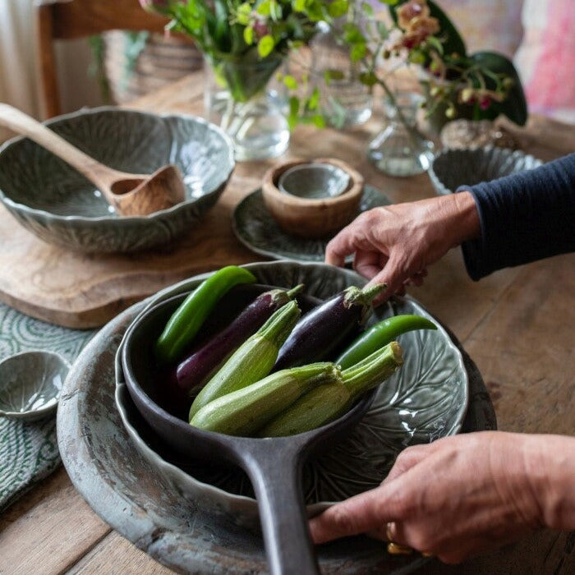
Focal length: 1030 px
I want to know how far the gray ceramic platter seen at (276, 238) is from the camera. A rough figure will do.
=> Close to 133cm.
real length of the gray ceramic platter seen at (276, 238)? A rough figure will do.
=> Around 21cm long.
Can I get the width of the zucchini seen at (262, 400)? A rough figure will do.
=> Best guess: 3cm.
how long is the zucchini seen at (262, 400)
A rough figure will do.
=> I make the zucchini seen at (262, 400) about 13cm.
